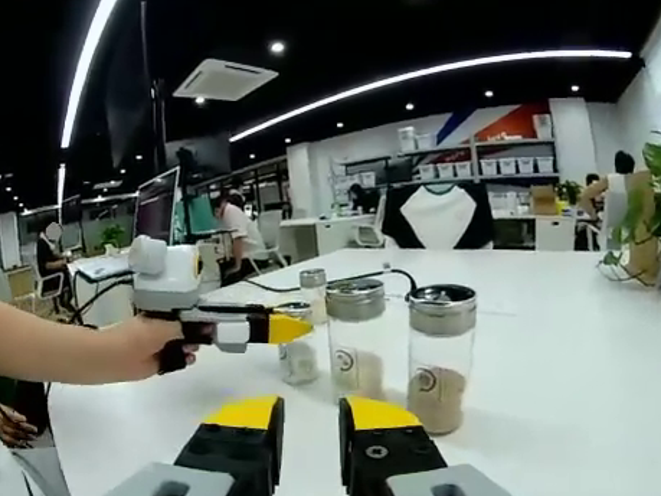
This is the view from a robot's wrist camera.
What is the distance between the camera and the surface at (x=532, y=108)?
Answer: Roughly 381.3cm
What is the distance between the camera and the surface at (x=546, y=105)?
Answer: Roughly 363.3cm
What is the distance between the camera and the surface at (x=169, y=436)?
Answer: Roughly 22.2cm
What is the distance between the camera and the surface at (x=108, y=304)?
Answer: Roughly 148.1cm
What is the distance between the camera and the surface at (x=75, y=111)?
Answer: Roughly 232.4cm
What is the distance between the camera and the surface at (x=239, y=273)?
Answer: Roughly 245.7cm
